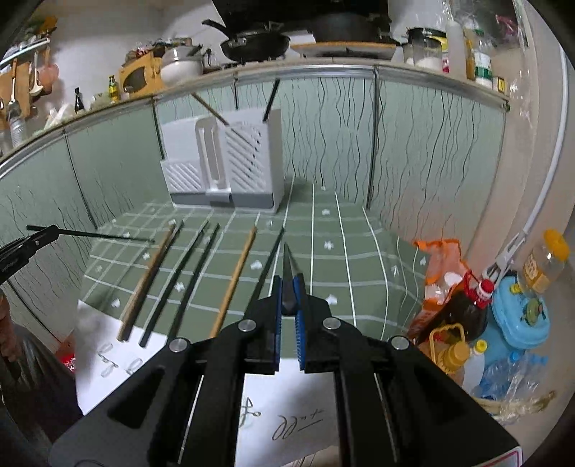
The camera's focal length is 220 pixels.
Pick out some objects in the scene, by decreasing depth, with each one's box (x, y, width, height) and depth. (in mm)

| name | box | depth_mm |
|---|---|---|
| black frying pan | [202, 19, 88, 44] | 684 |
| white bowl | [160, 59, 43, 28] | 641 |
| orange plastic bag | [407, 239, 62, 100] | 557 |
| brown wooden chopstick | [117, 222, 66, 120] | 226 |
| brown wooden chopstick | [210, 225, 47, 113] | 219 |

